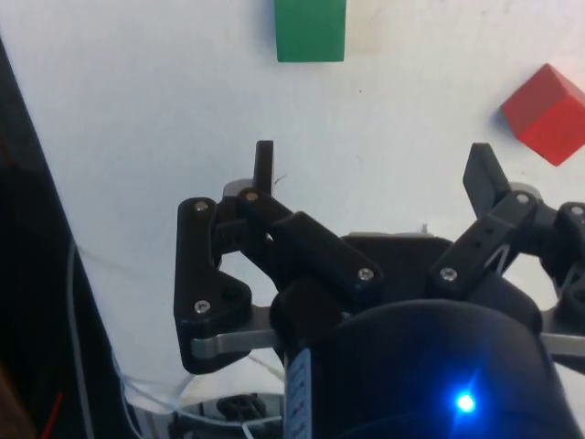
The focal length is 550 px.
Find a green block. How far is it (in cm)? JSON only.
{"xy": [309, 25], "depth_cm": 38.7}
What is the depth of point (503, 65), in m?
0.45
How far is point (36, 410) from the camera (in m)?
0.99
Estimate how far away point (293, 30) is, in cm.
39.1
